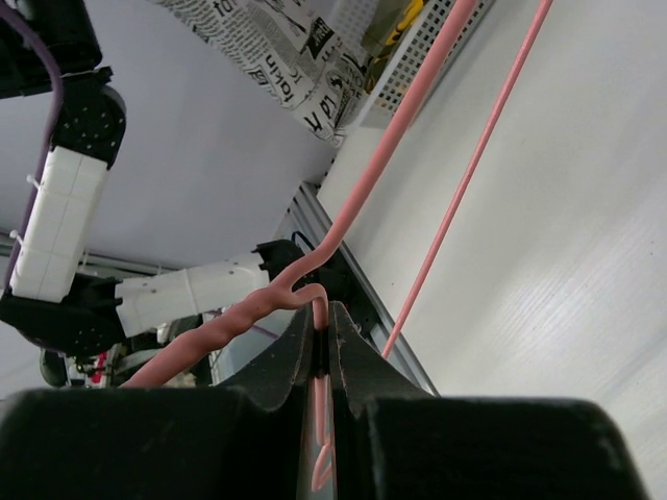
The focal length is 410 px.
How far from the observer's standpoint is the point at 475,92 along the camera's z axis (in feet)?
1.68

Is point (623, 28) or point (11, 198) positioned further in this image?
point (11, 198)

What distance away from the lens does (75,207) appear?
43.1cm

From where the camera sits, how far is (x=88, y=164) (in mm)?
415

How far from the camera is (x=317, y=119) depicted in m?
0.53

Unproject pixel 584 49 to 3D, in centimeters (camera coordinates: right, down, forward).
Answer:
(25.0, -20.3, 40.2)

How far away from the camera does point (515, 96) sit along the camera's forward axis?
46.0 cm

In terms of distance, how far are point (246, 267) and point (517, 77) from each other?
16.14 inches

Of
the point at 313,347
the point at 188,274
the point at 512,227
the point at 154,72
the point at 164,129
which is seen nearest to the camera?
the point at 313,347

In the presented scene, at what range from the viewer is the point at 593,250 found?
358 millimetres

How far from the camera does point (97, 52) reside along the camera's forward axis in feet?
1.28

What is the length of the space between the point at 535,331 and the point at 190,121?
646mm

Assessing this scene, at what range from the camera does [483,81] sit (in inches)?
19.85

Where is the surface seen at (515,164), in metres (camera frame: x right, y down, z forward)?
(0.199, -0.098, 0.443)

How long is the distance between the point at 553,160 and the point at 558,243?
0.09 metres

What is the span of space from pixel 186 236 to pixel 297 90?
19.23 inches

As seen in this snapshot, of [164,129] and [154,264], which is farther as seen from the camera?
[154,264]

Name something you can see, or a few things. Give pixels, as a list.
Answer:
- hanger (385,156)
